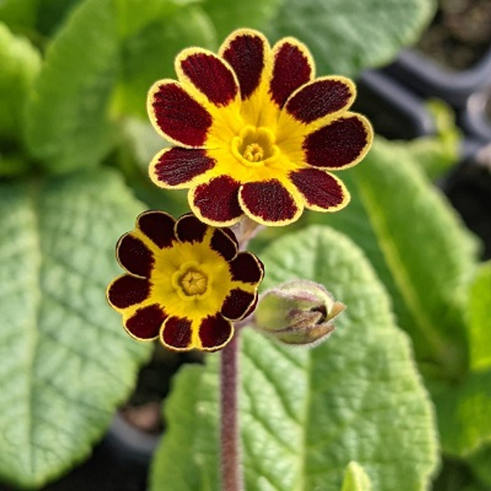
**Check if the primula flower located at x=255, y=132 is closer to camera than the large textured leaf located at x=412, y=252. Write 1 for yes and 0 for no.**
1

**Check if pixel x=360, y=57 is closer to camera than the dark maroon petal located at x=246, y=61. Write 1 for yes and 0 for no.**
0

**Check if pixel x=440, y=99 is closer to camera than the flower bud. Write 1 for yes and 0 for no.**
0

